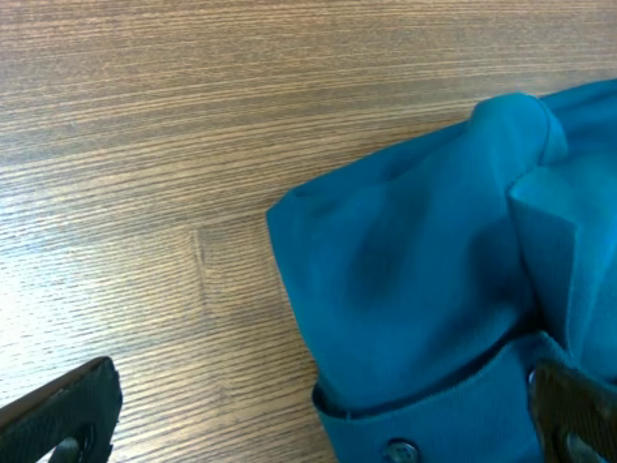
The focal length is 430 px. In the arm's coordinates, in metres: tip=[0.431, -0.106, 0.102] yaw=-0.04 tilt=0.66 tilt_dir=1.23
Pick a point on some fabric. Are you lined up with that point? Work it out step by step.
Fabric: pixel (471, 266)
Going straight down, the gripper lands at: (270, 337)
Gap right in the picture: about 0.068 m
Gap up in the picture: about 0.032 m
Picture right, in the arm's axes = (cos(yaw), sin(yaw)) = (cos(-0.04), sin(-0.04)) = (0.999, -0.040)
Picture up, in the arm's axes = (-sin(yaw), cos(yaw)) = (0.040, 0.999)
Move = gap right * picture right + gap up * picture up = 0.068 * (0.999, -0.040) + 0.032 * (0.040, 0.999) = (0.069, 0.029) m
New position = tip + move = (0.431, -0.106) + (0.069, 0.029) = (0.500, -0.077) m
Distance to move = sqrt(0.069^2 + 0.029^2) = 0.075 m
Lined up (within 0.02 m)? 0.075 >= 0.02, so no
